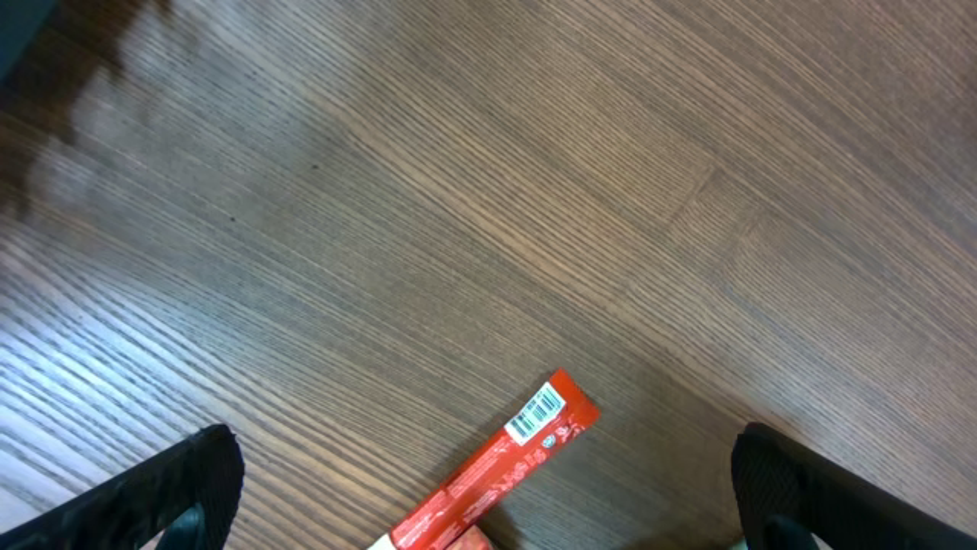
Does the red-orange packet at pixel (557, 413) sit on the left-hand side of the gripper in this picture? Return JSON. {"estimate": false}
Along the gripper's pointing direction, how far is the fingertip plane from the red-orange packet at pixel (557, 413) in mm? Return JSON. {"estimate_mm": 129}
